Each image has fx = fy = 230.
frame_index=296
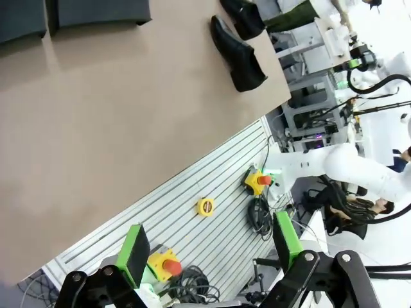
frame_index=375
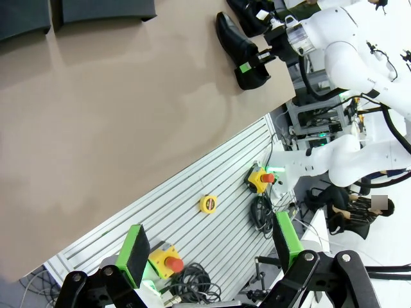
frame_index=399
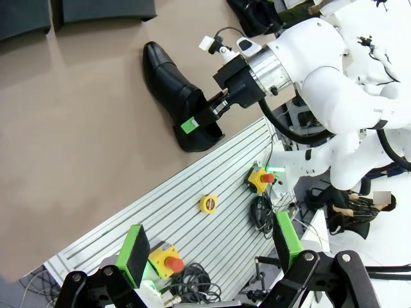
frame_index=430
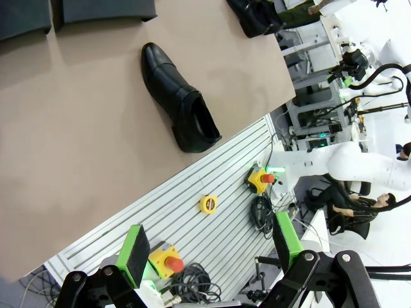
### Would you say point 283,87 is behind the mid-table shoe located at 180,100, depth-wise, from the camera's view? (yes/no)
Yes.

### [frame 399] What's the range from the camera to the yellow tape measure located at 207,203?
750 mm.

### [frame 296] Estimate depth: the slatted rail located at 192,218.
Its depth is about 733 mm.

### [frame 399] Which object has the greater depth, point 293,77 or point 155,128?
Point 155,128 is further away.

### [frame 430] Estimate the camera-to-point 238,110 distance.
Approximately 707 mm.

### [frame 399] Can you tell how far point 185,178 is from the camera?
It's roughly 722 mm from the lens.

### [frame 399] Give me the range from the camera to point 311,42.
Looks like 336 mm.

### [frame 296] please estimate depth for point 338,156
739 mm, roughly.

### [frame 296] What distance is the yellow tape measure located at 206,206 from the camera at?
About 756 mm.

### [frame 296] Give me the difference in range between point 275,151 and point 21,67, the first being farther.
Around 786 mm deeper.

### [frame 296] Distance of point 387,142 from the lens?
2330 mm, roughly.

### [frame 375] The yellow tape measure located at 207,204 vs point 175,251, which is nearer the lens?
It's point 175,251.

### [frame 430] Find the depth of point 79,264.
Looks like 479 mm.

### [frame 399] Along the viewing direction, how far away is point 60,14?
Approximately 312 mm.

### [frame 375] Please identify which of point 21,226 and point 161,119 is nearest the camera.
Closer: point 21,226

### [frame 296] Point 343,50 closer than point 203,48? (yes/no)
No.

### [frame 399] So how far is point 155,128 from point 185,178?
Estimated: 256 mm.

